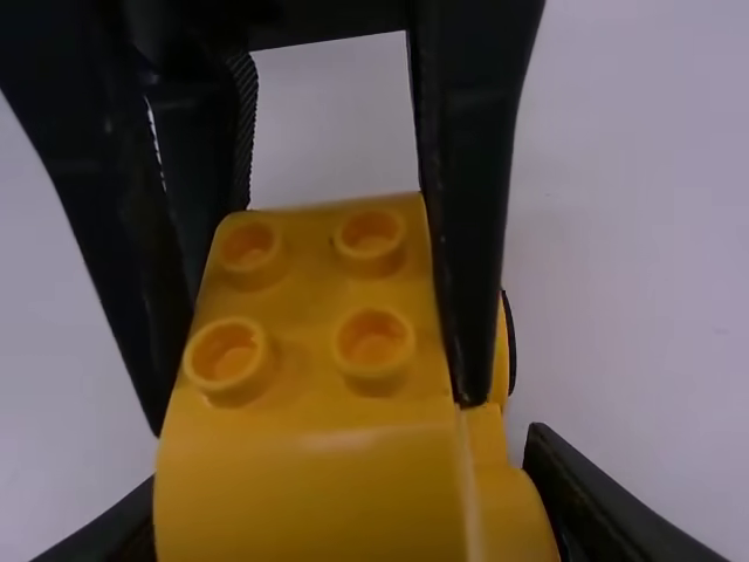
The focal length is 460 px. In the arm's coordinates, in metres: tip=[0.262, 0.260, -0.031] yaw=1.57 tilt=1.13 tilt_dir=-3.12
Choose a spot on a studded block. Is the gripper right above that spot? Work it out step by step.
Studded block: at (310, 305)
Where the gripper would land: (379, 454)
Offset right in the picture ≈ -0.006 m
Offset up in the picture ≈ 0.004 m
Picture right, in the arm's axes = (cos(yaw), sin(yaw)) = (cos(1.57), sin(1.57)) = (0.001, 1.000)
Picture up, in the arm's axes = (-sin(yaw), cos(yaw)) = (-1.000, 0.001)
Move = offset right · picture right + offset up · picture up = -0.006 · (0.001, 1.000) + 0.004 · (-1.000, 0.001) = (-0.004, -0.006) m
New position = tip + move = (0.262, 0.260) + (-0.004, -0.006) = (0.258, 0.254) m
Distance to move = √((-0.004)² + (-0.006)²) = 0.007 m
Lined up (within 0.02 m)? 0.007 < 0.02, so yes
